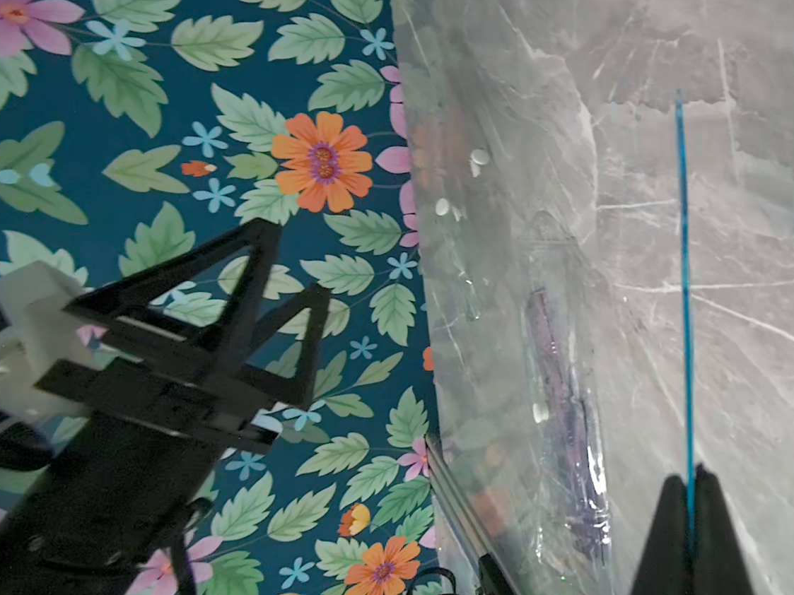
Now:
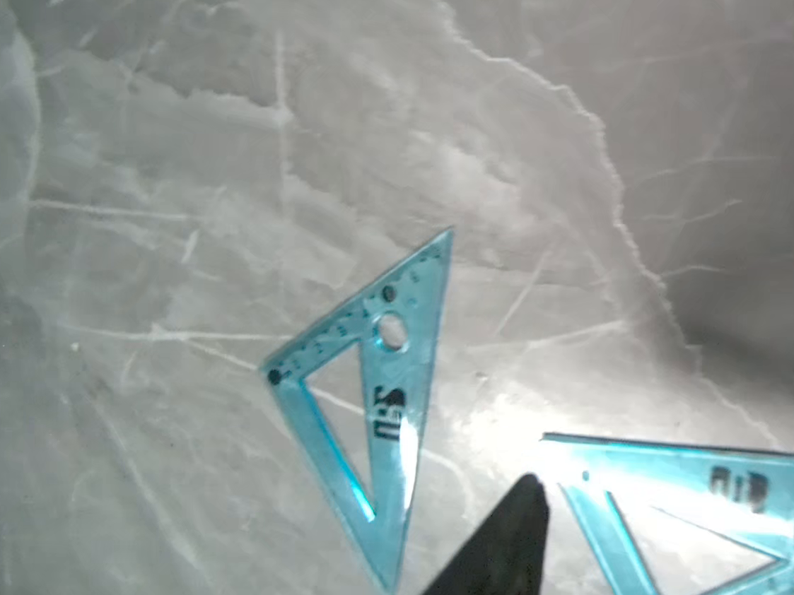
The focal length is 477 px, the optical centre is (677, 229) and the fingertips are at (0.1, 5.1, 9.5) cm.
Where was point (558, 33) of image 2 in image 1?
out of view
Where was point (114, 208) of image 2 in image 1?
[635, 203]
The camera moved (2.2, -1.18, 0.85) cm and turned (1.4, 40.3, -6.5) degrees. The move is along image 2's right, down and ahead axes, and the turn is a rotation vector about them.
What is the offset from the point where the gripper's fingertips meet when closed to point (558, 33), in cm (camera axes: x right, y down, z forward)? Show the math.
In image 1: out of view, so can't triangulate
Estimated depth ≈ 12.6 cm
Right of the camera ≈ -3.2 cm
Down from the camera ≈ -4.9 cm
Offset = (right, down, depth) - fingertips = (-3.2, -4.9, 12.6) - (0.1, 5.1, 9.5) = (-3.3, -10.0, 3.1) cm
Between the fingers? no
